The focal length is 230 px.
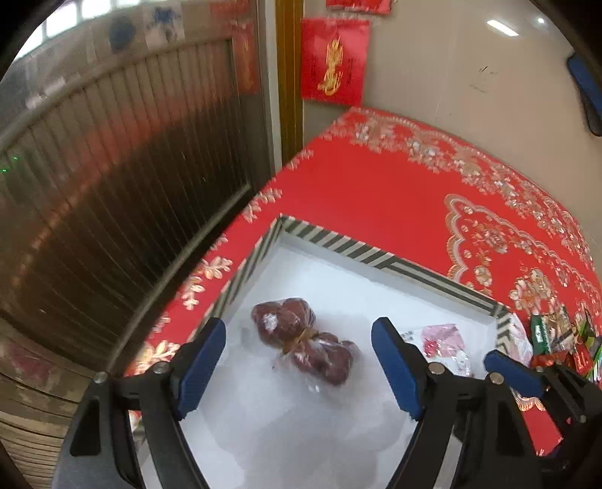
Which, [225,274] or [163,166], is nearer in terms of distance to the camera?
[225,274]

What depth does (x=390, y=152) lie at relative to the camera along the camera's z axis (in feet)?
1.097

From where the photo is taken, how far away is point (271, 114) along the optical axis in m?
0.535

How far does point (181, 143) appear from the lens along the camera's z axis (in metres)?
0.346

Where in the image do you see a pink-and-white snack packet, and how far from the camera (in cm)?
(444, 342), 13.7 cm

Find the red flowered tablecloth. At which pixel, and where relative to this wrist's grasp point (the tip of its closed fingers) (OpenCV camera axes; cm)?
[395,188], offset (12.9, -12.7, 14.4)

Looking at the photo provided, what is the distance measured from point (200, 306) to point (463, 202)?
1.175ft

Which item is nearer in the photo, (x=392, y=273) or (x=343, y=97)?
(x=392, y=273)

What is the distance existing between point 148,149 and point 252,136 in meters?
0.314

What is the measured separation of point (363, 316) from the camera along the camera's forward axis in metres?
0.173

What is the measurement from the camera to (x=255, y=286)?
0.188 meters

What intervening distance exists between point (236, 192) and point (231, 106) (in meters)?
0.231

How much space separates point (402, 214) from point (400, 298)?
11.1cm

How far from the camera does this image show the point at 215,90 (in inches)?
13.76

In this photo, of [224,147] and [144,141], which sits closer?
[144,141]

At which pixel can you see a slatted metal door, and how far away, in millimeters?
[113, 169], 242 millimeters

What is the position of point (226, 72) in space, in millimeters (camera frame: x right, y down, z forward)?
(-146, -383, 344)

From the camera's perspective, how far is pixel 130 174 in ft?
0.904

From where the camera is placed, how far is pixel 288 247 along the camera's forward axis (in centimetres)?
20.7

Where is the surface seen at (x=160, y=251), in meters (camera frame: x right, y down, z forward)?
(-0.273, -0.014, 0.403)
